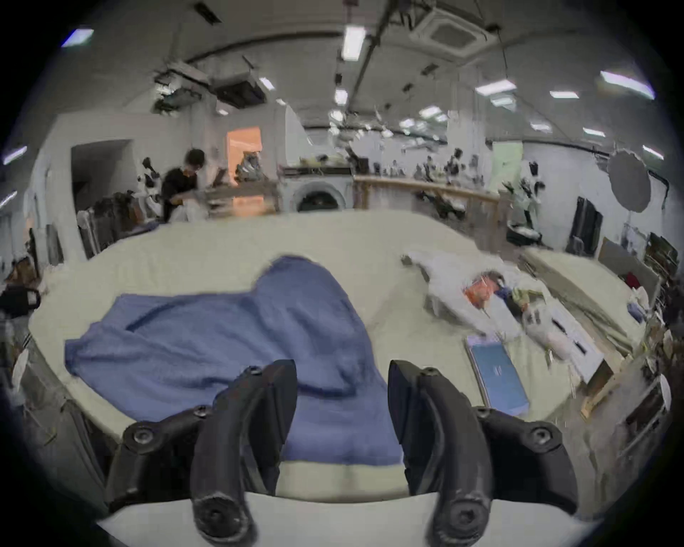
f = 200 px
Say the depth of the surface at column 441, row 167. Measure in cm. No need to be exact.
558 centimeters
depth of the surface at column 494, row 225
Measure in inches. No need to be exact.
74 inches
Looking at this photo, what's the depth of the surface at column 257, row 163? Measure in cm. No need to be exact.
160 centimeters
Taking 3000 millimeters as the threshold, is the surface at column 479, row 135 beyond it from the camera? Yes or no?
Yes
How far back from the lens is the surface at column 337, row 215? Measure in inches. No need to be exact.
39 inches
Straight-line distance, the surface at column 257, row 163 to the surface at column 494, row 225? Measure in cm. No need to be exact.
261 centimeters
